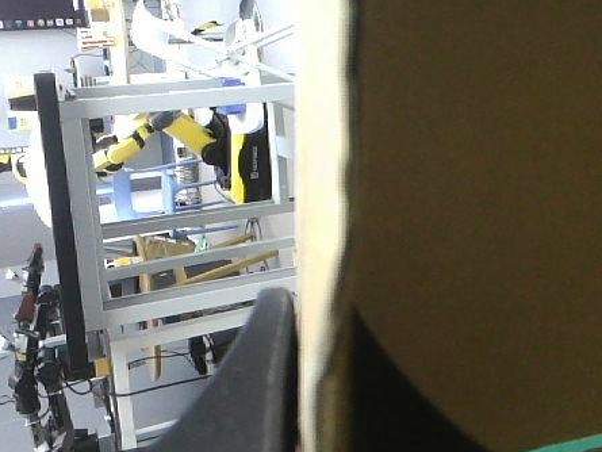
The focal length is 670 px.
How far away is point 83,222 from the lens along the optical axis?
5.206ft

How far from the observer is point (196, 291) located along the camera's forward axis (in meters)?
1.81

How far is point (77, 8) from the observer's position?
4579mm

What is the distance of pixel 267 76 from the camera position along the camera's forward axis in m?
2.04

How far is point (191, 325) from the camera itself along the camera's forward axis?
6.398ft

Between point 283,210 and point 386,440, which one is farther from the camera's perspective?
point 283,210

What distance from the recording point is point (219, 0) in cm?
318.9

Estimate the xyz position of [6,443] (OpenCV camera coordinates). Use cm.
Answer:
(-136.6, 99.8, 323.6)

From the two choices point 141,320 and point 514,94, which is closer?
point 514,94

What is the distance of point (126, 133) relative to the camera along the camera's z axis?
2.86 metres

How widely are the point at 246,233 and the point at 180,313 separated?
4.780ft

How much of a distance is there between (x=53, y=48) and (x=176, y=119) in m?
2.00

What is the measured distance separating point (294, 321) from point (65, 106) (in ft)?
5.08

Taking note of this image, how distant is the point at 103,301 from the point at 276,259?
1335 mm

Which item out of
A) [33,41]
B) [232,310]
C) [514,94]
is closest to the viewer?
[514,94]

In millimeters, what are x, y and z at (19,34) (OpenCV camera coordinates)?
(-1930, -1315, 4503)

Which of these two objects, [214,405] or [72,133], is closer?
[214,405]

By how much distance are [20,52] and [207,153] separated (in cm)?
218.0

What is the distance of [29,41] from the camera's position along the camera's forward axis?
452.9cm

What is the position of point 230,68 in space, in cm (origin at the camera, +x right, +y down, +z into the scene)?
(-23.9, -53.4, 222.6)

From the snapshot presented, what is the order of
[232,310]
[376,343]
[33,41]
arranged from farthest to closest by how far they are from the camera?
[33,41]
[232,310]
[376,343]

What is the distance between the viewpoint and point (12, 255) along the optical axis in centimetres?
485.9

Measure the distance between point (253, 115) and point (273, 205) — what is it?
683mm
